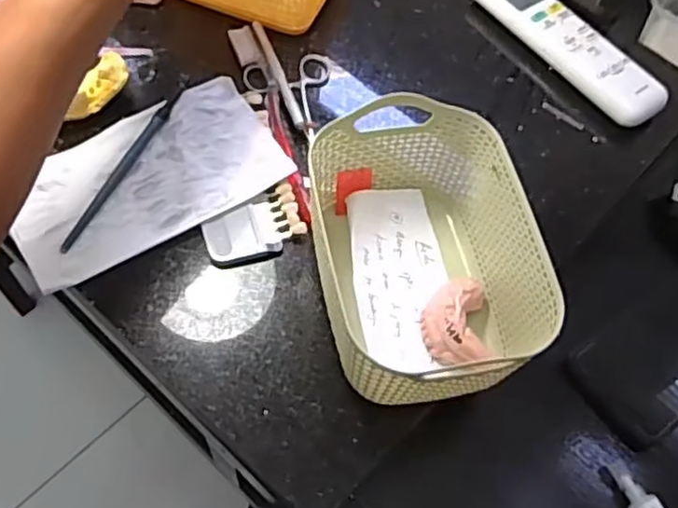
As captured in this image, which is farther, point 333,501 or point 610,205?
point 610,205

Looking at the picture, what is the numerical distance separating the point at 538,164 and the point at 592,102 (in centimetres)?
8.1

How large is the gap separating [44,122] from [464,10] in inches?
15.29

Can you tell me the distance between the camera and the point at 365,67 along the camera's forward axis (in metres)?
0.539

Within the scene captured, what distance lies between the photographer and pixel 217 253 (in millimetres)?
434

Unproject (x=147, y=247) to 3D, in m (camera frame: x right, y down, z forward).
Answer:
(-0.128, -0.003, 0.436)

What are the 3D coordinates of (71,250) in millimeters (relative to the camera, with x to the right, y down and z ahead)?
(-178, -2, 432)

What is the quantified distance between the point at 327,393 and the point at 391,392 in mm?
39

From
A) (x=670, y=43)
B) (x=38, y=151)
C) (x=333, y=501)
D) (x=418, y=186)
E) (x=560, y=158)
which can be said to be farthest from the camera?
(x=670, y=43)

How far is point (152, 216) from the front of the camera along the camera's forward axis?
449mm

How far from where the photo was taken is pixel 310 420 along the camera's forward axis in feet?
1.285

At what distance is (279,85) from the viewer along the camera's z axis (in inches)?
20.15

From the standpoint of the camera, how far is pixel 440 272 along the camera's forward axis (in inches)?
17.55

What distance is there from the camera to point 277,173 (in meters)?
0.466

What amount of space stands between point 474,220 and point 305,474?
7.76 inches

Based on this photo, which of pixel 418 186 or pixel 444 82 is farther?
pixel 444 82

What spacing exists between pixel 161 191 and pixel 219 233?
2.12 inches

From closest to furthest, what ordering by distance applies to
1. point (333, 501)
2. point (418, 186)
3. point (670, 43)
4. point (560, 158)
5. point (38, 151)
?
point (38, 151)
point (333, 501)
point (418, 186)
point (560, 158)
point (670, 43)

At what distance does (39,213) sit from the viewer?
444mm

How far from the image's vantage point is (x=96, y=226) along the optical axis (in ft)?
1.455

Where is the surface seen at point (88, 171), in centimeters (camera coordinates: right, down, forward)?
(-17.6, -5.6, 46.0)

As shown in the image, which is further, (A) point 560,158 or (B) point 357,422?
(A) point 560,158

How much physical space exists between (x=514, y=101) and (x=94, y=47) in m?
0.325
